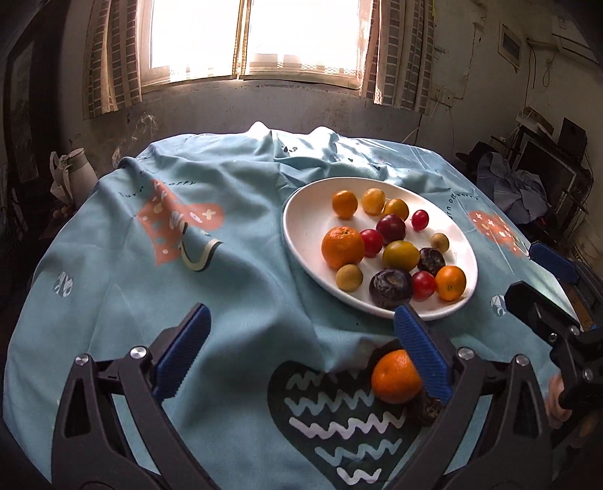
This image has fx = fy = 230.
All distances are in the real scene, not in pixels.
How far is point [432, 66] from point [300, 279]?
107.2 cm.
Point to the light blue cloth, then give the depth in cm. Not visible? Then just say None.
[234, 264], 20.3 cm
